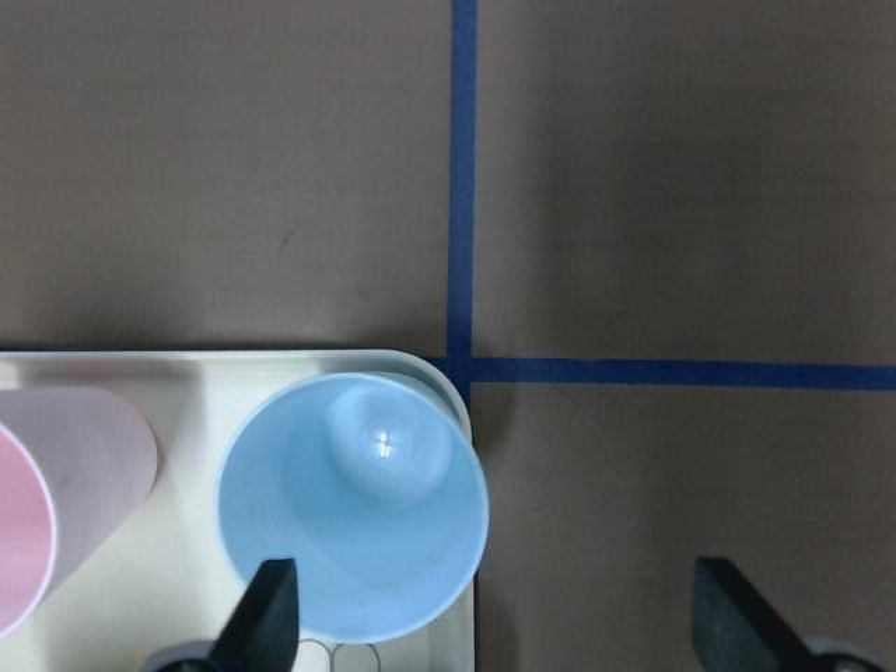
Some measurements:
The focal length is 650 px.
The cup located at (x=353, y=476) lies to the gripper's left.
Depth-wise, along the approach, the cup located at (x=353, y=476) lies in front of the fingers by 10 cm.
